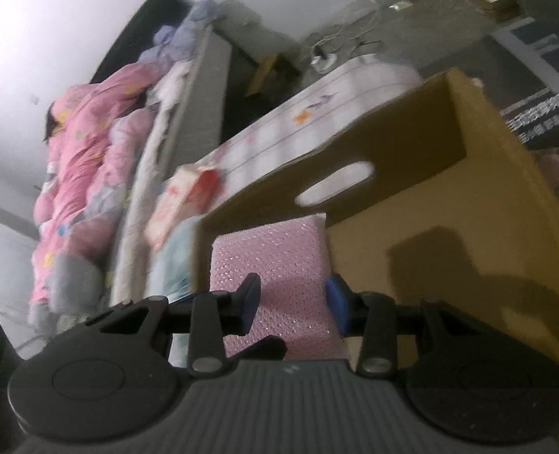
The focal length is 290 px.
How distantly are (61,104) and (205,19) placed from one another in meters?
0.992

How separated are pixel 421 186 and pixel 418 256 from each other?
0.070m

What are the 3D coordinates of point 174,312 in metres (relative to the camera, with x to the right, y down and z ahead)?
(-0.034, 0.028, 0.086)

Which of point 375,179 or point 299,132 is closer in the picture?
point 375,179

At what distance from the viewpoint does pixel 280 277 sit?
0.140 m

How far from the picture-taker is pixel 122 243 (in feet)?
2.039

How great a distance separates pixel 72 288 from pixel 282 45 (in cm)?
178.5

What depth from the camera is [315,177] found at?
0.241 meters

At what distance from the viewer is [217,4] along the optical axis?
52.67 inches

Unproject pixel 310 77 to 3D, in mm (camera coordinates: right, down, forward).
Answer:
(149, -745, 1305)

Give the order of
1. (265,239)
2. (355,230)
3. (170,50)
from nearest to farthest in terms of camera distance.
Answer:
1. (265,239)
2. (355,230)
3. (170,50)

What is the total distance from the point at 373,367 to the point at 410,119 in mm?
203

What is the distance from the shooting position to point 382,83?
371 millimetres

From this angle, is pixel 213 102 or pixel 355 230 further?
pixel 213 102

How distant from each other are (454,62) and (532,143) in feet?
0.713

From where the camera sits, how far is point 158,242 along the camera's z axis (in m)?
0.506

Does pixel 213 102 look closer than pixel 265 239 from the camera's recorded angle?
No

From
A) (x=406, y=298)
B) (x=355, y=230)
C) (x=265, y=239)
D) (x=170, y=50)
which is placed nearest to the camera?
(x=265, y=239)

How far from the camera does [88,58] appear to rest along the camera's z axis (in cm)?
152.0

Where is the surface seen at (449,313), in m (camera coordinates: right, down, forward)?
(0.051, 0.027, 0.074)

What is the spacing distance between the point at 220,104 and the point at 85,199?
2.584 ft

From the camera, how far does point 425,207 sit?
0.244 meters

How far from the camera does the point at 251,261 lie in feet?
0.494
